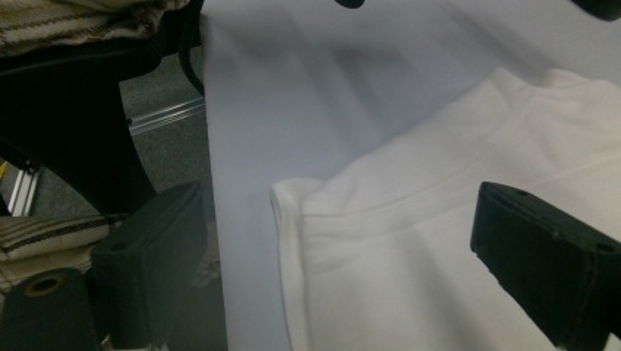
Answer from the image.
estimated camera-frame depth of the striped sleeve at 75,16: 19.1 centimetres.
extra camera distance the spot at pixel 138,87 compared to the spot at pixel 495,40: 119.2 centimetres.
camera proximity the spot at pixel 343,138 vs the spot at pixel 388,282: The spot at pixel 388,282.
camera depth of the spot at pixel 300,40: 23.9 centimetres.
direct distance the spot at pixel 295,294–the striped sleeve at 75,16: 20.8 centimetres.
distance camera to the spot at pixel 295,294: 13.5 centimetres.
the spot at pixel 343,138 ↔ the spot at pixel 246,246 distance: 7.9 centimetres.
